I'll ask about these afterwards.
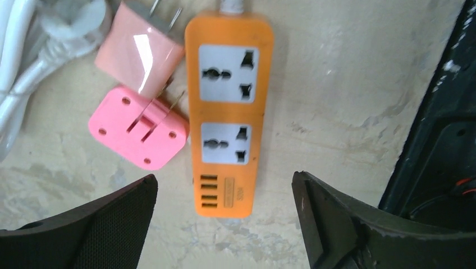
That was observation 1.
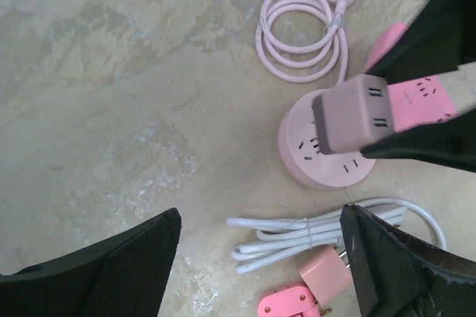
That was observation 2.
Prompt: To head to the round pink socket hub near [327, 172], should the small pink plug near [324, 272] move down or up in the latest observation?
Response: up

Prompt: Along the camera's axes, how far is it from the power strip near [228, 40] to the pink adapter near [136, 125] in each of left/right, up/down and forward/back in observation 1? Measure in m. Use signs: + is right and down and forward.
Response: -0.071, 0.044, 0.047

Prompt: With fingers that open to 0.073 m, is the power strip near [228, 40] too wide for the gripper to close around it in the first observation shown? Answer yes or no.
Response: No.

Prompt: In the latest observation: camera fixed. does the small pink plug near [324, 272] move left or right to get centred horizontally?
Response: left

